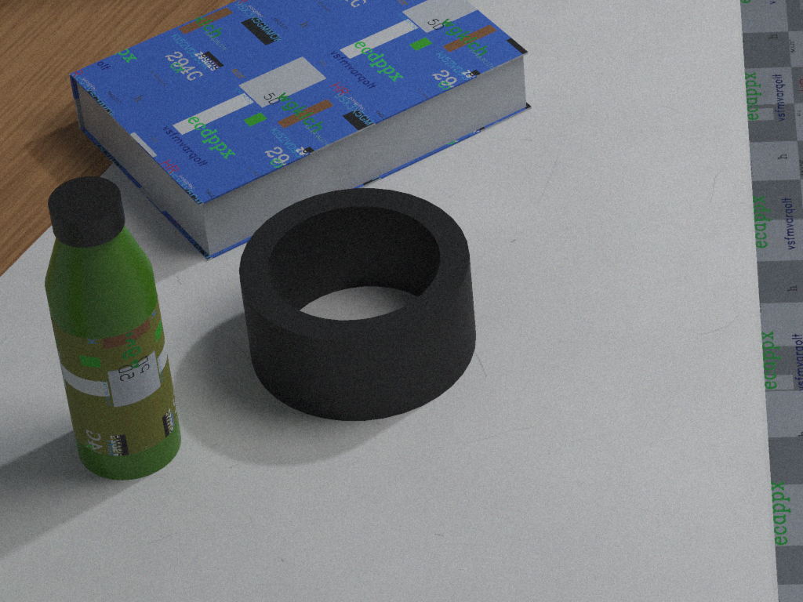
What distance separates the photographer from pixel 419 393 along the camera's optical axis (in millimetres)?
1387

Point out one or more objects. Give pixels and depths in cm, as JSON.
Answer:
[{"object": "bottle", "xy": [109, 335], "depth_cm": 131.6}]

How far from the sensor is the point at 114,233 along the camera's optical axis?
1296 mm

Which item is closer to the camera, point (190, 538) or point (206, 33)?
point (190, 538)

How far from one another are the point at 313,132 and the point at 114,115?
9.7 cm

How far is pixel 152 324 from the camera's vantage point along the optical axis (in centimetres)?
132.9

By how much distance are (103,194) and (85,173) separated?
0.236 m

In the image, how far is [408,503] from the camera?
4.423 ft

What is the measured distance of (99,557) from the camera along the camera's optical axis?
4.391ft

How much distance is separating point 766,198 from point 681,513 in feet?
4.795

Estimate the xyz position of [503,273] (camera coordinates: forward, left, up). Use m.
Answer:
(1.454, -0.046, 0.012)

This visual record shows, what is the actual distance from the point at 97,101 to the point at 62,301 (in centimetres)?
22.7

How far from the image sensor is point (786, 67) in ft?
9.529

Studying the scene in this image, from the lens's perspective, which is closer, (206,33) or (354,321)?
(354,321)

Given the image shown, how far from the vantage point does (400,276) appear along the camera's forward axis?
1.445m

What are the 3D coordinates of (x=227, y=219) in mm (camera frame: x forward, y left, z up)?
(1471, 80, 38)

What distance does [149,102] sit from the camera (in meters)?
1.513

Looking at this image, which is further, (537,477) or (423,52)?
(423,52)
